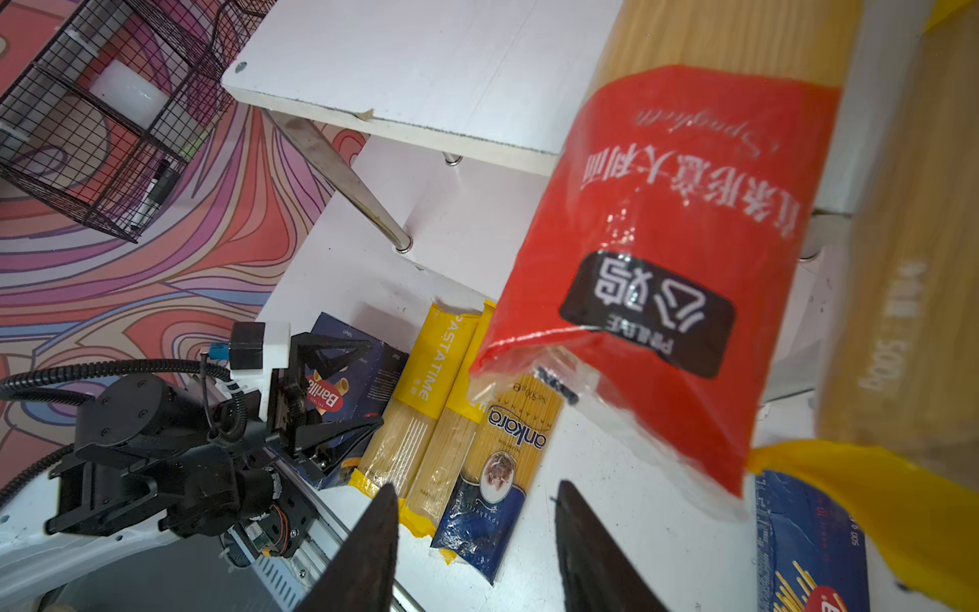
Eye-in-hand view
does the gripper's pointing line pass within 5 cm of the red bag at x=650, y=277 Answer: no
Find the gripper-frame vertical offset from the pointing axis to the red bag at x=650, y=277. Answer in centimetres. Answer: up by 5.3 cm
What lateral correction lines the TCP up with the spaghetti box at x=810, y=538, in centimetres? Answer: right by 30.9 cm
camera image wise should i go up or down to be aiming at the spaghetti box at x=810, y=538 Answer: down
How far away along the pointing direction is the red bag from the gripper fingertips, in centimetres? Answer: 2.1 cm
